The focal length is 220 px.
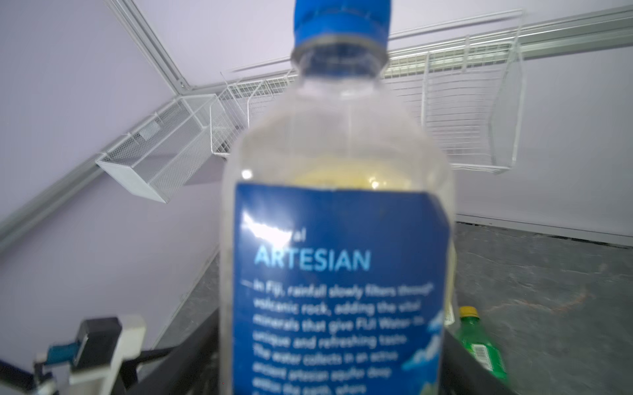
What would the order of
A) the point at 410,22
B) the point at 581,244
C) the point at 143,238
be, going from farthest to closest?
the point at 143,238 → the point at 581,244 → the point at 410,22

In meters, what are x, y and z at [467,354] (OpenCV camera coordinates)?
(0.044, 0.046, 0.067)

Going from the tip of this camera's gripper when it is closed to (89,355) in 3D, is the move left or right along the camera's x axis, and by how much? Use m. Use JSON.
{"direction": "left", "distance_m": 0.199}

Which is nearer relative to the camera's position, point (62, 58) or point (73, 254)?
point (62, 58)

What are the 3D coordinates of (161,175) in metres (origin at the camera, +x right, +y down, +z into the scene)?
(-0.336, -0.029, 0.469)

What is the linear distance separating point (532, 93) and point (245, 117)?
619 mm

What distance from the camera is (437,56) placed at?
1.152 ft

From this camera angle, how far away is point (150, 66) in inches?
22.63

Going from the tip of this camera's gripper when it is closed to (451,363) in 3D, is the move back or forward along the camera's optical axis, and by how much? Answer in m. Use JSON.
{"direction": "back", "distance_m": 0.030}

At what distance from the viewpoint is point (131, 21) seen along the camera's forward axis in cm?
51.9

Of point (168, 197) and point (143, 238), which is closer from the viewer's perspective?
point (168, 197)

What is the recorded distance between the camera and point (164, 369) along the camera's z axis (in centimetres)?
6.1

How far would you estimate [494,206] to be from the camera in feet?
1.757

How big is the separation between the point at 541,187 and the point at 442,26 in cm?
37.9

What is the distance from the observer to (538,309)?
41.8cm

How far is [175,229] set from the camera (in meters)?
0.679

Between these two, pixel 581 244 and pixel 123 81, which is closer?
pixel 581 244

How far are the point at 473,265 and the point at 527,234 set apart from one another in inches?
5.74

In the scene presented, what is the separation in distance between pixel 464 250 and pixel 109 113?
0.878m

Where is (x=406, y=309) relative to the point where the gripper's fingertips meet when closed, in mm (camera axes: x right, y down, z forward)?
(20, -26, -47)

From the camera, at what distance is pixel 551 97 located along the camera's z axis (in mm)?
353

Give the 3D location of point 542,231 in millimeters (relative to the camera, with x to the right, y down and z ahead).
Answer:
(501, 87, 500)

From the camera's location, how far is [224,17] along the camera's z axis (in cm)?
45.6

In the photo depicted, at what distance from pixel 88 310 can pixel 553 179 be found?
1044mm

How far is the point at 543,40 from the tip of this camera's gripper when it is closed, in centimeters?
42.7

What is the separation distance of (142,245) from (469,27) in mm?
837

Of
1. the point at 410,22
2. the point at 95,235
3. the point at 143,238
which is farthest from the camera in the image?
the point at 143,238
